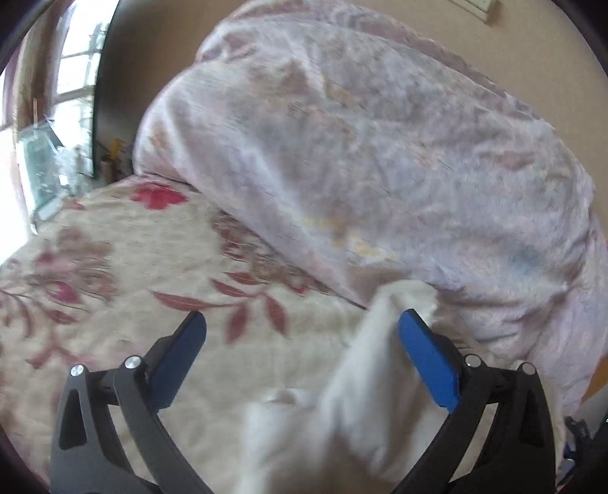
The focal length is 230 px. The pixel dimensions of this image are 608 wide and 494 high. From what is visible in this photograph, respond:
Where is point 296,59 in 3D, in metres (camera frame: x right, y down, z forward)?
(-0.006, -0.198, 0.186)

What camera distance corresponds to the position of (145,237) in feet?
0.569

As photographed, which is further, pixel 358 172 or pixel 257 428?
pixel 358 172

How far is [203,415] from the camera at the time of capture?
103 mm

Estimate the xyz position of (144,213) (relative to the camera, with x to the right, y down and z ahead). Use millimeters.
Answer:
(-156, -34, 190)

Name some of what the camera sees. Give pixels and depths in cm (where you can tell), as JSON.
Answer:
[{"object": "cream-beige garment", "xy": [364, 383]}, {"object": "big lilac quilt", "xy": [380, 152], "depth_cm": 18.6}, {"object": "floral bedspread", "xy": [114, 274], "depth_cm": 13.8}]

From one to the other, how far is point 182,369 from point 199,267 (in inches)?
4.44

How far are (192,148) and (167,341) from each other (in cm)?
19.5

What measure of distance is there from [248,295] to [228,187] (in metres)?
0.101

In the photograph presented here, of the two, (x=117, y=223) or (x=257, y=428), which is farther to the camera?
(x=117, y=223)

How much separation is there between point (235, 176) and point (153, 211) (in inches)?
3.62

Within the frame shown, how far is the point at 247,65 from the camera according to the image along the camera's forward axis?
0.193m

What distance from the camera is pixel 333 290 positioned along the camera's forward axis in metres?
0.209

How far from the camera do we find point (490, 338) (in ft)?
0.574

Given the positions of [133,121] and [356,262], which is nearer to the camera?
[356,262]

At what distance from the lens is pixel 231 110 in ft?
0.623

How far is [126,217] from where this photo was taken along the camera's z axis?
17.8 centimetres

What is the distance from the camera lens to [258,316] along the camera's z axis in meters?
0.168
